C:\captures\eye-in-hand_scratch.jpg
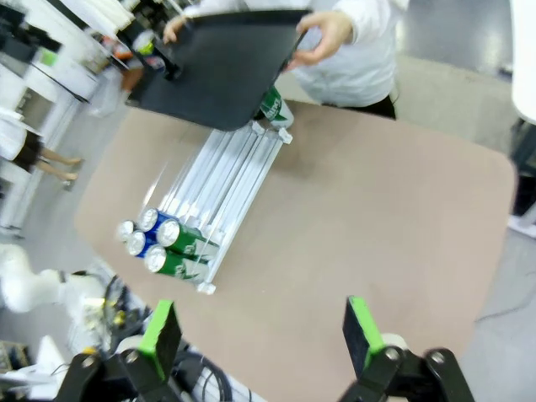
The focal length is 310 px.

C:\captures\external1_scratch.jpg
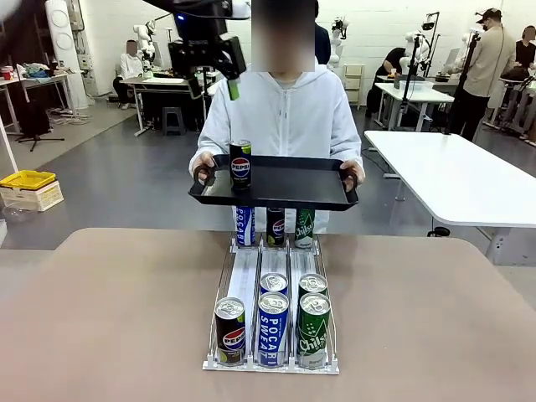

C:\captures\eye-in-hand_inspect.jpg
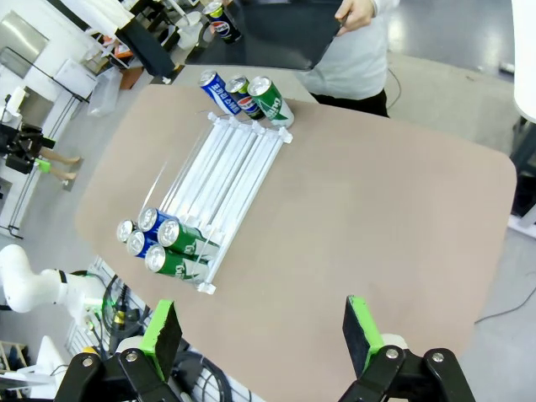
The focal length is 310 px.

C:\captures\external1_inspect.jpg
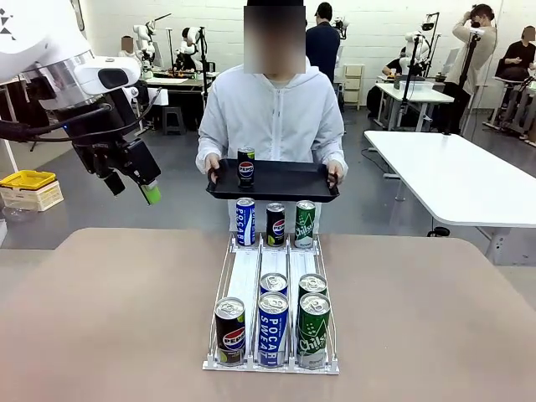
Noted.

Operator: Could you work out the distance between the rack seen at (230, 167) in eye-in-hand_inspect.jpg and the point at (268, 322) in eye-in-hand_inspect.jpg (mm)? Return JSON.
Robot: {"value_mm": 354}
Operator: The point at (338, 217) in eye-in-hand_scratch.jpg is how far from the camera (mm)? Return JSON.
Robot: {"value_mm": 555}
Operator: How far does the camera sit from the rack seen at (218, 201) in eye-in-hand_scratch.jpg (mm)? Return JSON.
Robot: {"value_mm": 682}
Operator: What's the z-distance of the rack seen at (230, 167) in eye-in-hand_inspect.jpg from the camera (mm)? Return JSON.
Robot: {"value_mm": 701}
